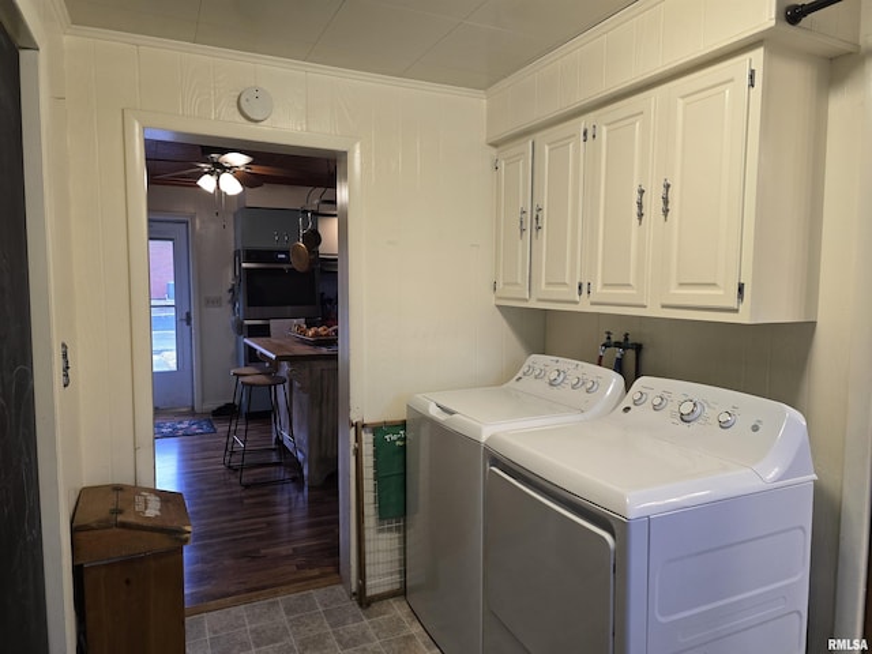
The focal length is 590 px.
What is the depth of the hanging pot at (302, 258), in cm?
519.7
